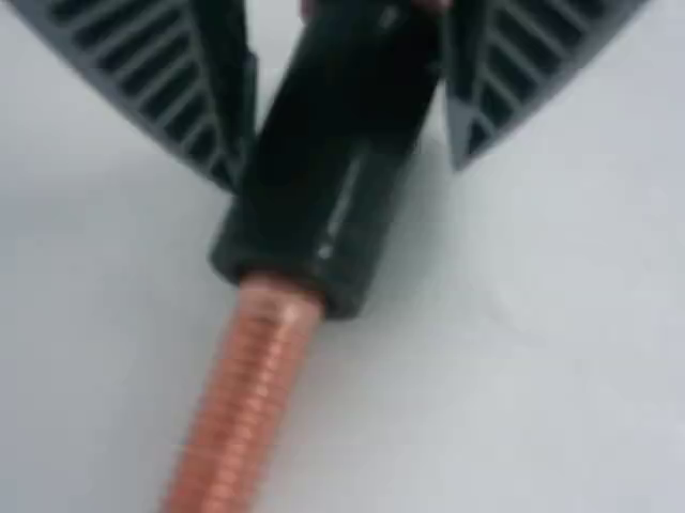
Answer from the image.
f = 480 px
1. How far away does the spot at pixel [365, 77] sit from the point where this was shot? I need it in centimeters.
9.6 centimeters
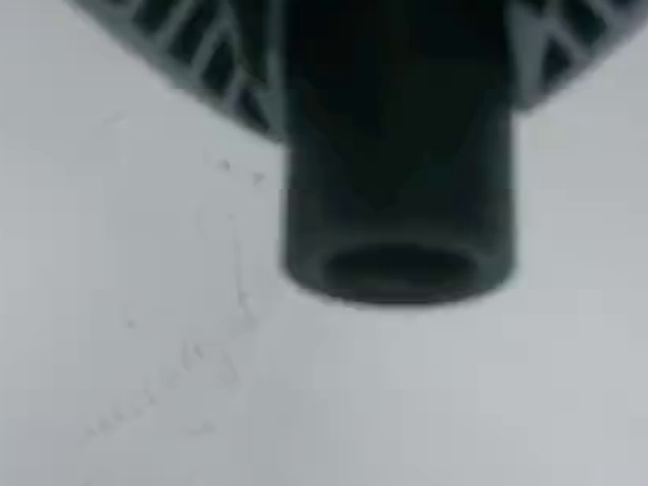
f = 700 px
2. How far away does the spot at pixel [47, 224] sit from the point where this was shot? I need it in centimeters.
19.2 centimeters
